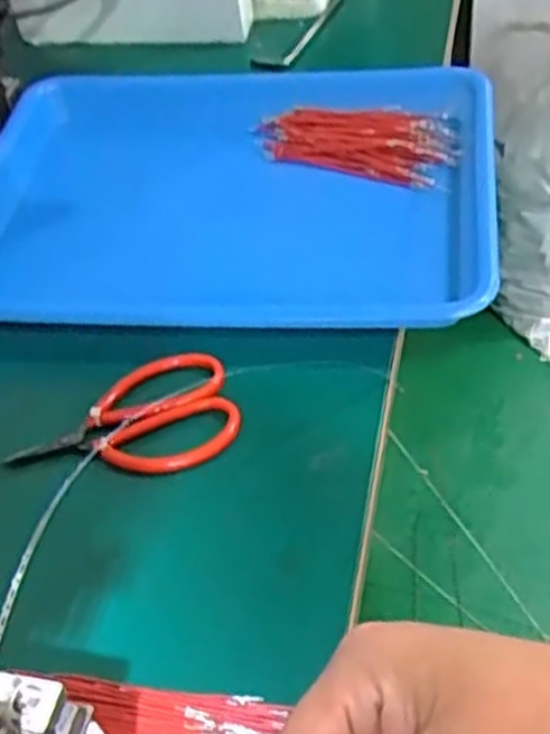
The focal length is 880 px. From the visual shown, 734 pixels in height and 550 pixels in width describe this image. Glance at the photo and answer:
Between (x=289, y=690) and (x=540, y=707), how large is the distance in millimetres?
140

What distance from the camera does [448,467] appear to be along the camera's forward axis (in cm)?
132.7

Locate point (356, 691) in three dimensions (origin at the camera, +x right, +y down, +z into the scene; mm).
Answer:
(23, 92, 242)

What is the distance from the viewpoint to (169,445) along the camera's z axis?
446 mm

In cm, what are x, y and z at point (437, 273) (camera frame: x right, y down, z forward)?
(9.3, -5.3, 50.8)

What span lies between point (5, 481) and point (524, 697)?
29.5 centimetres

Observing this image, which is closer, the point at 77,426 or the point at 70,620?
the point at 70,620

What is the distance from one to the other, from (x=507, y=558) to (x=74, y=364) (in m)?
0.885

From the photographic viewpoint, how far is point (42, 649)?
37.5cm

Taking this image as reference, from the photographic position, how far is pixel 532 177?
129.2 centimetres

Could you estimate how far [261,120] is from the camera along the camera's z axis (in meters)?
0.627

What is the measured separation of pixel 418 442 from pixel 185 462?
3.115ft

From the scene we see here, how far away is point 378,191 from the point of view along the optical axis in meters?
0.579

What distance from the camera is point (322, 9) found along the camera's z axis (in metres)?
0.745

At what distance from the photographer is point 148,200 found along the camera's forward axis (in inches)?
23.66

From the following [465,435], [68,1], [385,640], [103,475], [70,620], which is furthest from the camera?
[465,435]

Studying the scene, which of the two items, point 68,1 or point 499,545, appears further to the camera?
point 499,545

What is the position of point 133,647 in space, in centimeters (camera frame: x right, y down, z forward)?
(-6.1, 12.1, 37.4)

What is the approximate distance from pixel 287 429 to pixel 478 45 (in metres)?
0.972

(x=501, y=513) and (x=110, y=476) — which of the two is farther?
(x=501, y=513)

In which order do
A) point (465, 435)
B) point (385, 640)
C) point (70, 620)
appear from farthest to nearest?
1. point (465, 435)
2. point (70, 620)
3. point (385, 640)

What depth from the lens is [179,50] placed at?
29.28 inches

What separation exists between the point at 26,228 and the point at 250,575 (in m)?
0.293
